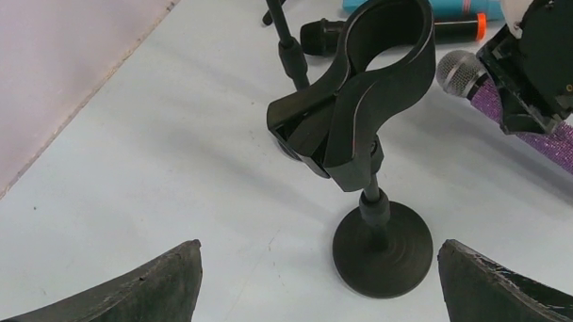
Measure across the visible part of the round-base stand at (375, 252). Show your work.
Real span ≈ 10.8 cm
Edges: (335, 261), (432, 241)
Apparent span = √((432 - 335)² + (261 - 241)²) = 99 px
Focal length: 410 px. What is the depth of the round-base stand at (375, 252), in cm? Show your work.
Depth = focal length · real span / apparent span = 410 · 10.8 / 99 = 44.7 cm
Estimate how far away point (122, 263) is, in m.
0.508
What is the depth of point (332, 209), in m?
0.484
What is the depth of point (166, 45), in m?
0.644
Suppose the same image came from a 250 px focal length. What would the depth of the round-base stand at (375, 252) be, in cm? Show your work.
Depth = focal length · real span / apparent span = 250 · 10.8 / 99 = 27.3 cm
